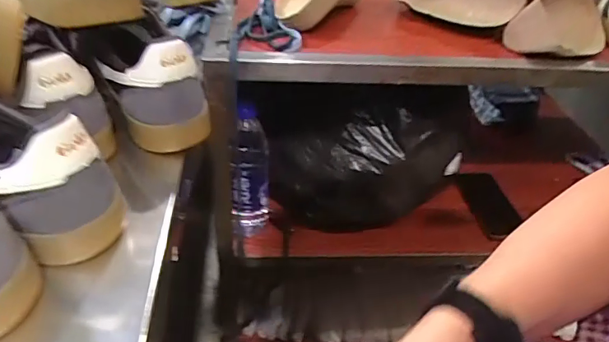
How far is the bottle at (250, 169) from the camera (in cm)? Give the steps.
Opposite edges: (247, 103), (249, 236)
True span ≈ 19.7 cm
Span in the image = √((249 − 247)² + (236 − 103)²) = 133 px
Focal length ≈ 470 px
Distance from the camera = focal length × true span / span in the image = 470 × 19.7 / 133 = 69.6 cm
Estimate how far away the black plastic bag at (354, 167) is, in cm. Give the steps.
Opposite edges: (270, 157), (461, 157)
True span ≈ 30.4 cm
Span in the image = 461 − 270 = 191 px
Distance from the camera = focal length × true span / span in the image = 470 × 30.4 / 191 = 74.8 cm
